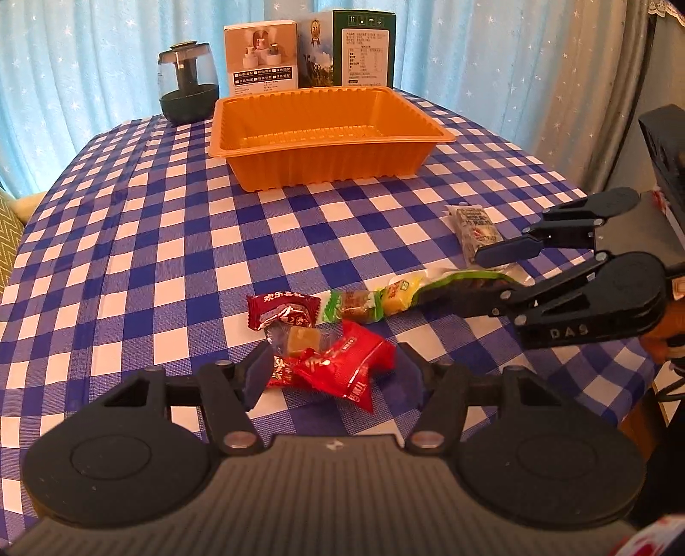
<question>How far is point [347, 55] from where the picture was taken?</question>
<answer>about 45.8cm</answer>
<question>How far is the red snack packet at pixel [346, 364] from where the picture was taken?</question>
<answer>about 16.8cm</answer>
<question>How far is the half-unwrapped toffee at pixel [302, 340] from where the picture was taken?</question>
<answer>about 19.9cm</answer>
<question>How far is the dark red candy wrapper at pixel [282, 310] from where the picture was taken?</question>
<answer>about 21.0cm</answer>
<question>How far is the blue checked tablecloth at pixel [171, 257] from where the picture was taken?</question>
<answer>about 26.8cm</answer>
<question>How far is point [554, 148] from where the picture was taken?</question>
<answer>about 98.5cm</answer>
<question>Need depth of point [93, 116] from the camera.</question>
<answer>about 70.7cm</answer>
